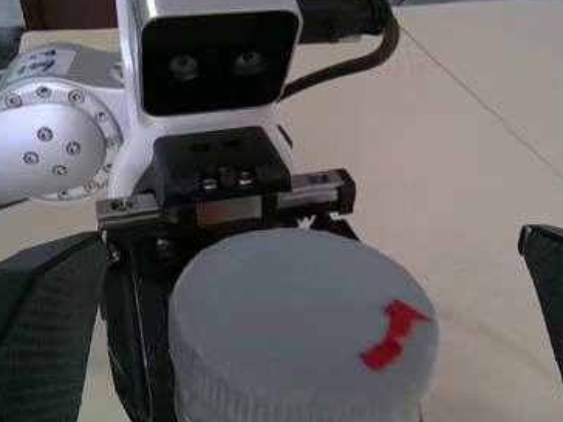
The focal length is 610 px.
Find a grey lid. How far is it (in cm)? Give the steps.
Location: (277, 309)
Edge pixels: (170, 329), (437, 339)
Apparent size = √((437 - 170)² + (339 - 329)²) = 267 px
True size ≈ 4.1 cm
Depth = focal length · true size / apparent size = 610 · 4.1 / 267 = 9.4 cm
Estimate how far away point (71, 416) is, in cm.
8.3
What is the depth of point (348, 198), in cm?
17.7
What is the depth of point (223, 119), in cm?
18.2
